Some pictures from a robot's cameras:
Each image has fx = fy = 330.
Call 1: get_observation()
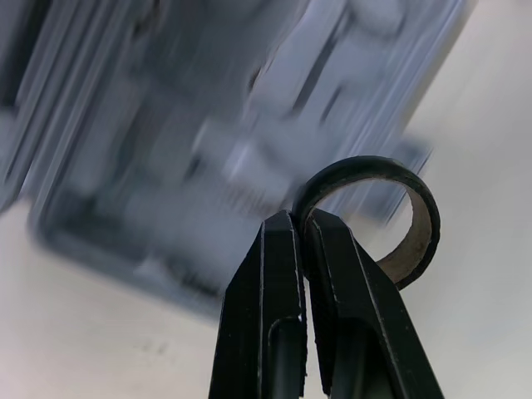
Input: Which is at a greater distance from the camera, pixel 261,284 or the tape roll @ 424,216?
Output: The tape roll @ 424,216.
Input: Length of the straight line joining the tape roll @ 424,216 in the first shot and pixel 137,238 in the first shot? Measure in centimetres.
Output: 12.7 centimeters.
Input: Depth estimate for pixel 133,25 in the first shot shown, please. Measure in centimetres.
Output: 12.5 centimeters.
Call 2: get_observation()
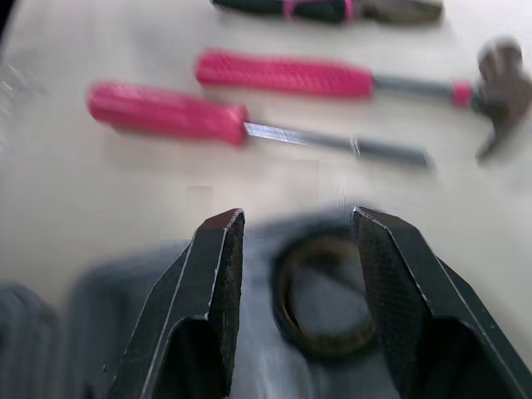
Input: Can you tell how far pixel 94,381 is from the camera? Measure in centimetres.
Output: 10.2 centimeters.
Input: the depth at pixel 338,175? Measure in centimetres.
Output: 15.0 centimeters.
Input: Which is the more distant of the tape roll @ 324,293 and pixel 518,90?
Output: Pixel 518,90.
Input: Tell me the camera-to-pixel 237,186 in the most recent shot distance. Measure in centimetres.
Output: 15.4 centimeters.
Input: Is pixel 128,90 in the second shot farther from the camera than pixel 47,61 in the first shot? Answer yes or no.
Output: Yes.
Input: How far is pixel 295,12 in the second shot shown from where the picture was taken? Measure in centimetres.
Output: 20.8 centimeters.
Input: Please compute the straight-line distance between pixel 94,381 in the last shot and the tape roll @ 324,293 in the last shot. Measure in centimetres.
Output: 8.0 centimeters.
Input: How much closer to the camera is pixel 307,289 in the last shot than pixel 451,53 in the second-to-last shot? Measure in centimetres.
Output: 3.1 centimeters.
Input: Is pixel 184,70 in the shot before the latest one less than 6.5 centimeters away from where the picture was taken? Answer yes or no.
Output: No.
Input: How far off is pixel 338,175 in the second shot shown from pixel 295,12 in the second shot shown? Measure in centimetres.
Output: 12.5 centimeters.
